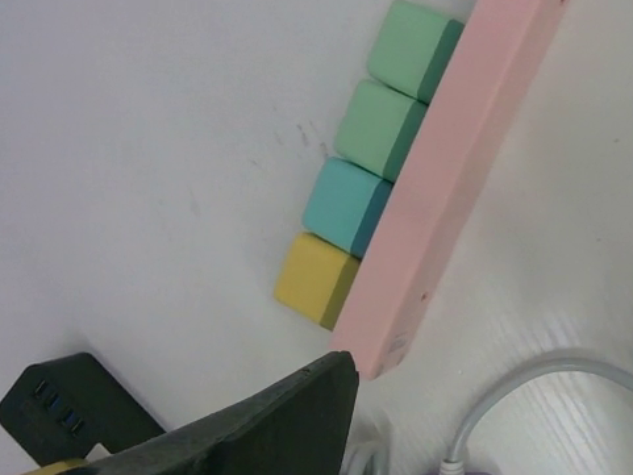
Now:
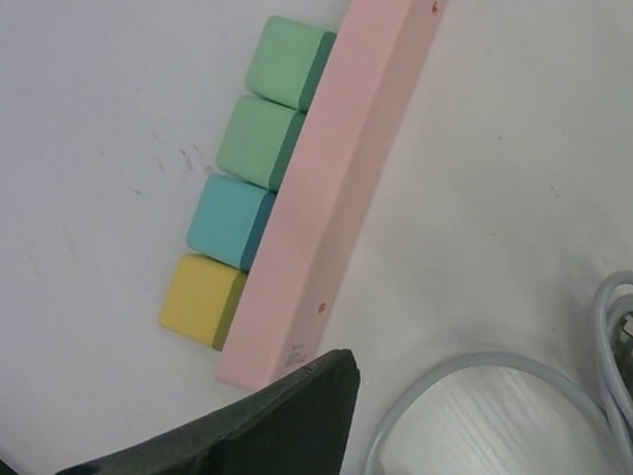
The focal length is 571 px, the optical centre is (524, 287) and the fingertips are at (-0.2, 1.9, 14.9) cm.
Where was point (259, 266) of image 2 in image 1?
[372, 254]
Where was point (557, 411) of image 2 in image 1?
out of view
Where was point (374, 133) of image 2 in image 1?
[491, 130]
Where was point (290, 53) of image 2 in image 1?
[413, 39]
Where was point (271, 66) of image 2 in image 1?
[393, 52]
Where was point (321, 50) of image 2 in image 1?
[445, 39]
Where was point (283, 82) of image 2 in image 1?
[404, 69]
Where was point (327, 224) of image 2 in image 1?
[441, 216]
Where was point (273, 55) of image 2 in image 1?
[395, 41]
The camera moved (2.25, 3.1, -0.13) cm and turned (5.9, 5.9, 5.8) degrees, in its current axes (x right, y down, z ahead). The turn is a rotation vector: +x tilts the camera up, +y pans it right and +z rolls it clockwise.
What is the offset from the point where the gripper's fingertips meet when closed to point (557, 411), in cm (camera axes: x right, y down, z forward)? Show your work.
Same point in image 1: out of view, so can't triangulate
Estimated depth ≈ 29.3 cm
Right of the camera = (x − centre x) × depth ÷ focal length = (557 − 524) × 29.3 ÷ 571 = 1.7 cm
Down from the camera = (y − centre y) × depth ÷ focal length = (411 − 287) × 29.3 ÷ 571 = 6.4 cm
From the fingertips = (right, down, depth) − fingertips = (1.7, 6.4, 29.3) − (-0.2, 1.9, 14.9) = (1.9, 4.5, 14.4) cm
Would closing now pinch that exact spot? no
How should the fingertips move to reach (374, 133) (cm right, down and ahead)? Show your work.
Same point in image 1: (491, 130)
Lens distortion: small
Corrected for the turn = (491, 130) rotated by (-5.9, -5.9, -5.8) degrees = (420, 197)
Disparity in y = 197 − 133 = 64 px
Pixels from centre = 197 − 287 = -90 px
Depth = (focal length × move down − pixels from centre × move ahead) ÷ disparity = (571 × 3.1 − (-90) × (-0.13)) ÷ 64 = (1770.1 − 11.7) ÷ 64 = 1758.4 ÷ 64 = 27.5 cm
Right of the camera = (x − centre x) × depth ÷ focal length = (374 − 524) × 27.5 ÷ 571 = -7.2 cm
Down from the camera = (y − centre y) × depth ÷ focal length = (133 − 287) × 27.5 ÷ 571 = -7.4 cm
From the fingertips = (right, down, depth) − fingertips = (-7.2, -7.4, 27.5) − (-0.2, 1.9, 14.9) = (-7.0, -9.3, 12.6) cm
Would closing now pinch that exact spot? no
